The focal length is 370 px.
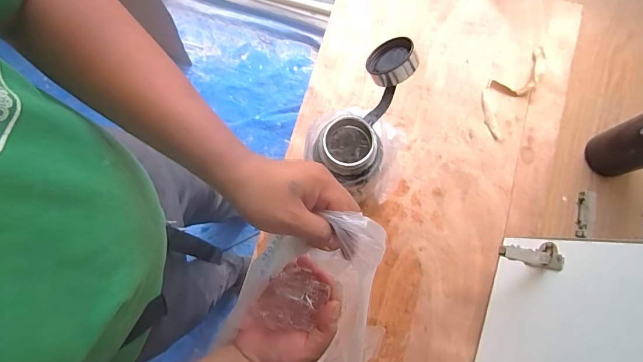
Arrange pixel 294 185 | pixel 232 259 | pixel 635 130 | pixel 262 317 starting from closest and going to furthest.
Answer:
pixel 294 185, pixel 262 317, pixel 635 130, pixel 232 259

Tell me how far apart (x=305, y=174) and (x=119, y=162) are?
175 millimetres

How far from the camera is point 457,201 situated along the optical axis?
0.65 metres

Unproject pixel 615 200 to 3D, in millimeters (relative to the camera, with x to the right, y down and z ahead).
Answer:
(500, 33, 637)

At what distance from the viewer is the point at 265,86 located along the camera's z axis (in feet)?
4.47

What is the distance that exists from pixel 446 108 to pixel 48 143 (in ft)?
1.97

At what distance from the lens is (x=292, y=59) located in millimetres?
1375

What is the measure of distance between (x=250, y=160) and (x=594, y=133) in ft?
2.10

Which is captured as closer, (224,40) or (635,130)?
(635,130)

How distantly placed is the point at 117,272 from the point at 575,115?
2.449ft

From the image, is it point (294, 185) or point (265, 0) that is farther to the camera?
point (265, 0)

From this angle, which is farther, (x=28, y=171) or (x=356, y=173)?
(x=356, y=173)

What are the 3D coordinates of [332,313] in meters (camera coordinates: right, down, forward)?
(0.012, 0.140, 0.395)

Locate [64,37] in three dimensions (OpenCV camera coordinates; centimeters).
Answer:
(-20.4, -11.4, 29.8)

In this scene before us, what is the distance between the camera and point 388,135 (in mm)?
454

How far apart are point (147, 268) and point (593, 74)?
795 millimetres

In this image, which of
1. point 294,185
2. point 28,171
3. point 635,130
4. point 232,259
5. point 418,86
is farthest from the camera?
point 232,259

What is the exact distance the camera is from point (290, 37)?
4.515ft

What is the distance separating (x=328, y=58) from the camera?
0.71m

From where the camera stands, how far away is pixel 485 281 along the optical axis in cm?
62.0

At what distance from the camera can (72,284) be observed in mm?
267

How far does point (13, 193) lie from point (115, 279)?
11.0 cm

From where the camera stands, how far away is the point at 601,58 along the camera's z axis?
2.285 feet
